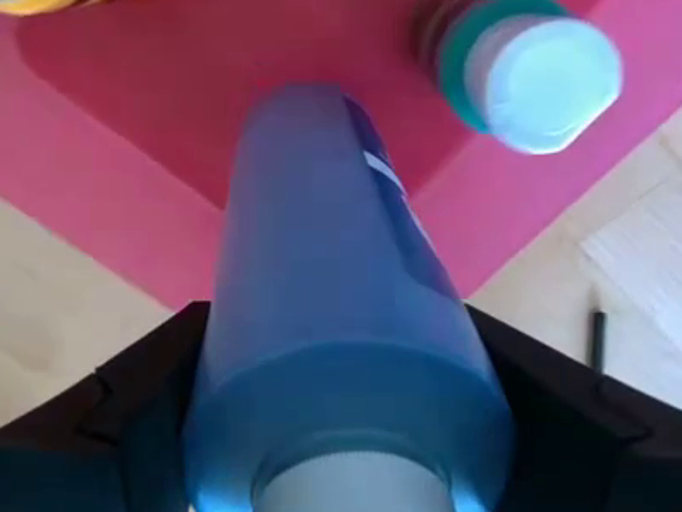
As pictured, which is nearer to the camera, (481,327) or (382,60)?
(481,327)

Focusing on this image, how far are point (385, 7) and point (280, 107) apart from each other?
62 mm

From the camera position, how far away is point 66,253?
245 millimetres

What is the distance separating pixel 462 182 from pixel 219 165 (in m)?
0.10

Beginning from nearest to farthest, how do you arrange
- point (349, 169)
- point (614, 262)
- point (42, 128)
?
1. point (349, 169)
2. point (42, 128)
3. point (614, 262)

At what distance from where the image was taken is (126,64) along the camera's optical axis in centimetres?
20.8

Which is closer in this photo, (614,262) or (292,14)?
(292,14)

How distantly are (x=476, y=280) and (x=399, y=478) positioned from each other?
11.8cm

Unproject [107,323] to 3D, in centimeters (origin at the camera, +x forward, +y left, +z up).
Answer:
(26.3, 11.4, -3.3)

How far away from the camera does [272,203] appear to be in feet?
0.37

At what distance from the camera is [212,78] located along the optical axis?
8.32 inches

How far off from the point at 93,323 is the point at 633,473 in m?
0.25

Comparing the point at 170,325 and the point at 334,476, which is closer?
the point at 334,476

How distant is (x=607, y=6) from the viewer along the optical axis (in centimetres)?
20.3

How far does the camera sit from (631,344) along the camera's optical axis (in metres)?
0.27

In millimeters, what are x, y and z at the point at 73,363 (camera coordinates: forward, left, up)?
(274, 137, -55)

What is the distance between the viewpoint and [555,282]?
25.8cm

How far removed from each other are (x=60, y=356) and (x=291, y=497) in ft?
0.82

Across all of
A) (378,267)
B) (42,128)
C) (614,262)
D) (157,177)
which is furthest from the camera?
(614,262)

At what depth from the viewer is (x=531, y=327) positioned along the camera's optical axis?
0.881 feet

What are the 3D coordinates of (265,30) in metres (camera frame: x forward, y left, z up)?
(0.204, 0.028, 0.085)

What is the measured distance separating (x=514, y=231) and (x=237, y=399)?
0.12 meters

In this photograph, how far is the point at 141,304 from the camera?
0.26m
